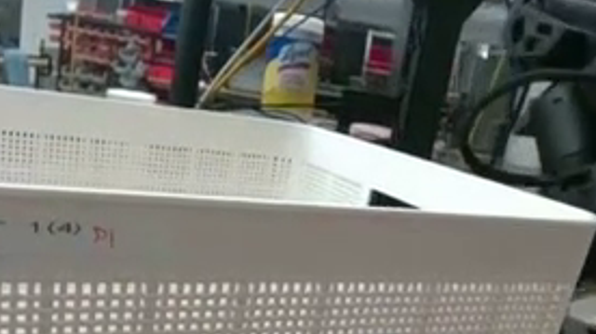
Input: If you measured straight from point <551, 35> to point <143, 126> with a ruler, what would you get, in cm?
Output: 26.0 cm
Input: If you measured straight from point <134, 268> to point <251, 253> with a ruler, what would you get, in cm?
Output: 2.9 cm
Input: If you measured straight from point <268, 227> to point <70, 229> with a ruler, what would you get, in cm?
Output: 4.8 cm
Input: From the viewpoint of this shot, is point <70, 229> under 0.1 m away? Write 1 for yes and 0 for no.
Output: 0
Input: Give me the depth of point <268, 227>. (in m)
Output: 0.180 m
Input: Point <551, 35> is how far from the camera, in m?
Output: 0.447 m
